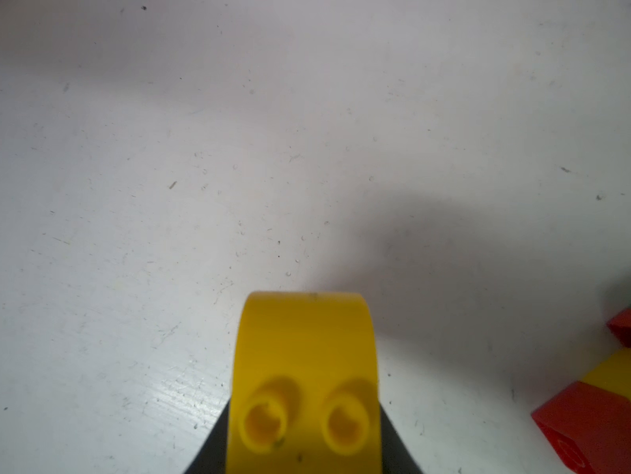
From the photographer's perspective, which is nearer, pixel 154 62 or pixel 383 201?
pixel 383 201

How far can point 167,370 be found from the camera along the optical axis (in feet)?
0.645

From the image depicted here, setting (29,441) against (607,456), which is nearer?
(607,456)

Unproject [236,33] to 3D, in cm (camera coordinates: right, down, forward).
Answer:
(-7.8, -18.6, 25.4)

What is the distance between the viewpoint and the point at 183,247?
8.45 inches

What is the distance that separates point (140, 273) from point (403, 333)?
21.1cm

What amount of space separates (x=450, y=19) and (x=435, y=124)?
0.337 ft

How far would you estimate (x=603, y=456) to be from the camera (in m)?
0.152

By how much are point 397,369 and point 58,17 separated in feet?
1.506

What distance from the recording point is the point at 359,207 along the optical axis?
21.6cm

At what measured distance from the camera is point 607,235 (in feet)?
0.676

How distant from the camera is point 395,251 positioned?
208 millimetres

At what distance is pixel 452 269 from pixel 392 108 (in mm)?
134

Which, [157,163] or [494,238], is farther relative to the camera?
[157,163]

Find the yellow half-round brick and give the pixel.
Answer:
(305, 341)

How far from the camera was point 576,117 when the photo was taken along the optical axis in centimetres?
22.5

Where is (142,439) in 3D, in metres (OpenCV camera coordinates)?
(-0.126, 0.137, 0.188)

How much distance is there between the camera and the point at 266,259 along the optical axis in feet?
0.691
